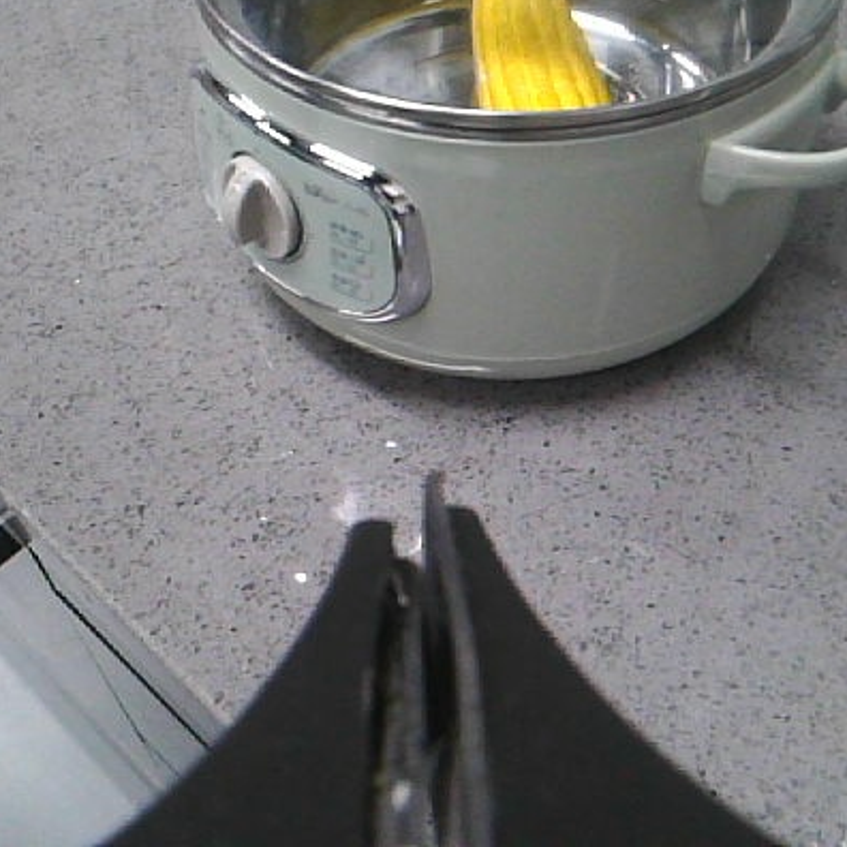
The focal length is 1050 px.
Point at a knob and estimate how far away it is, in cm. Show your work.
Position in the image: (259, 214)
Opposite edges: (232, 160), (280, 258)
Span in the image = √((280 − 232)² + (258 − 160)²) = 109 px
Actual span ≈ 3.8 cm
Depth = focal length × actual span ÷ span in the image = 1050 × 3.8 ÷ 109 = 36.6 cm
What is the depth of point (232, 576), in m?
0.368
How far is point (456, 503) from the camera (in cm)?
38.4
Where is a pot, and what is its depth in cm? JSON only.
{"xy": [454, 236], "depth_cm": 34.1}
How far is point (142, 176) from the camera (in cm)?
51.9
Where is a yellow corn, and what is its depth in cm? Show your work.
Position in the image: (535, 65)
Opposite edges: (474, 34), (578, 26)
Span in the image = √((578 − 474)² + (34 − 26)²) = 104 px
Actual span ≈ 4.3 cm
Depth = focal length × actual span ÷ span in the image = 1050 × 4.3 ÷ 104 = 43.4 cm
